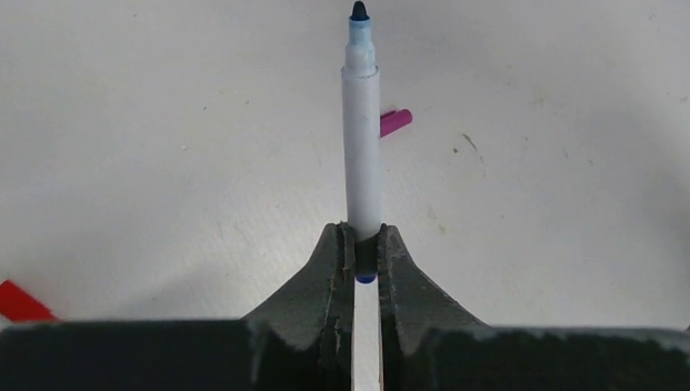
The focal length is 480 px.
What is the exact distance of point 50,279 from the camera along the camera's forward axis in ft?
0.788

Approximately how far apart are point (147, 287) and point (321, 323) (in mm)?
202

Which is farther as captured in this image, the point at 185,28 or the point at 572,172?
the point at 572,172

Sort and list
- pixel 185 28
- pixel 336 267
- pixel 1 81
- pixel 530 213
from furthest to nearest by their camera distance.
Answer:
pixel 530 213 → pixel 185 28 → pixel 1 81 → pixel 336 267

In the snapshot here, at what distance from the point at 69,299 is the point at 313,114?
0.548 feet

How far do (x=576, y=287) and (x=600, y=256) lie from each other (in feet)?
0.131

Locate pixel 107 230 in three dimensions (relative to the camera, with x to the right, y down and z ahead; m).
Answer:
(-0.121, 0.018, 0.253)

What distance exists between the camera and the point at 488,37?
384 millimetres

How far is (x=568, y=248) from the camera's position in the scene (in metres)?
0.370

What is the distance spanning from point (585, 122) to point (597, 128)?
1.5 centimetres

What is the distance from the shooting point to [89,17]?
271 millimetres

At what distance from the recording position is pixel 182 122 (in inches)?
10.95

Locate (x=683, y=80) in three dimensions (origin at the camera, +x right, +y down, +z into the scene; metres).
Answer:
(0.358, -0.121, 0.480)

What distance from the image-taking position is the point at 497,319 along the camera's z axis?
1.088 feet

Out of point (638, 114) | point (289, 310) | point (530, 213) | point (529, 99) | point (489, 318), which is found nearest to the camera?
point (289, 310)

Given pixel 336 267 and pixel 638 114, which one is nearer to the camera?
pixel 336 267

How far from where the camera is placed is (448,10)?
372mm

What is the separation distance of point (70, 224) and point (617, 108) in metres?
0.440

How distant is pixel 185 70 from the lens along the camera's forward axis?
0.285 meters

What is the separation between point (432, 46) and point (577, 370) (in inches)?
13.95

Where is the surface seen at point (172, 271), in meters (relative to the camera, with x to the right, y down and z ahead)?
(-0.090, 0.040, 0.261)

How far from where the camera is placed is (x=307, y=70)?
1.033 feet

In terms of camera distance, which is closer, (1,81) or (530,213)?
(1,81)
